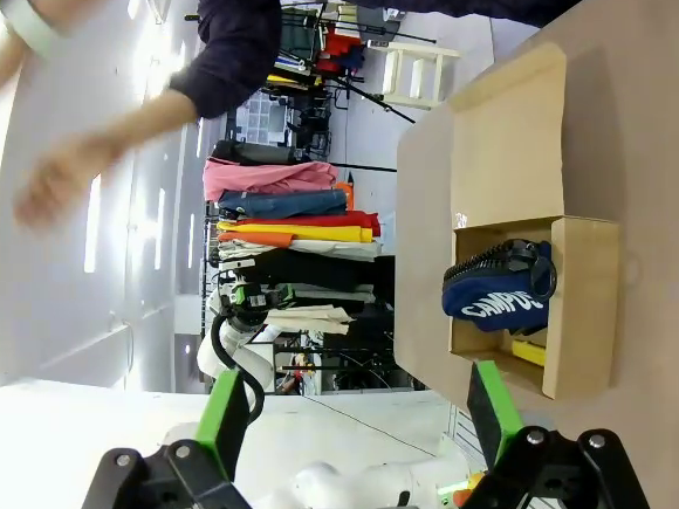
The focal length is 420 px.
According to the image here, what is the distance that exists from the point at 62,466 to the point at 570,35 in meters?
2.03

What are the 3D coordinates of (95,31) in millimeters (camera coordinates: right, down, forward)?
(-1857, -1682, 2522)

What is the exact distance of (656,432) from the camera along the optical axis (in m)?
0.30

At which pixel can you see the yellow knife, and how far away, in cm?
(528,351), 53.1 cm

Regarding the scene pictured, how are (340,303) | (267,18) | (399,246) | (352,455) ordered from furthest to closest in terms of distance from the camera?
(340,303) → (352,455) → (399,246) → (267,18)

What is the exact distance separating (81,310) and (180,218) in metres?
3.46

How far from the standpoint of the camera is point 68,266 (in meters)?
2.59

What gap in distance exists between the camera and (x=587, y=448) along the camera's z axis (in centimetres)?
9.4

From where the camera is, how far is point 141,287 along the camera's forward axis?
445.3 cm

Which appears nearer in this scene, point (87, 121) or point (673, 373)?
point (673, 373)

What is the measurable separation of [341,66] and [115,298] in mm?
3421

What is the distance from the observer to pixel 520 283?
1.343 ft

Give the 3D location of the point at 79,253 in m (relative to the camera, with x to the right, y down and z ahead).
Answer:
(-1.961, -0.007, 2.785)

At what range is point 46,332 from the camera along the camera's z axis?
2.23 m

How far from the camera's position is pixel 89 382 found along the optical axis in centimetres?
289.2

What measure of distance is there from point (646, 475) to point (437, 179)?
26.48 inches

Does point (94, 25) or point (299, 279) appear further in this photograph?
point (94, 25)

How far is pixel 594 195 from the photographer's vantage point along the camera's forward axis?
0.42 meters
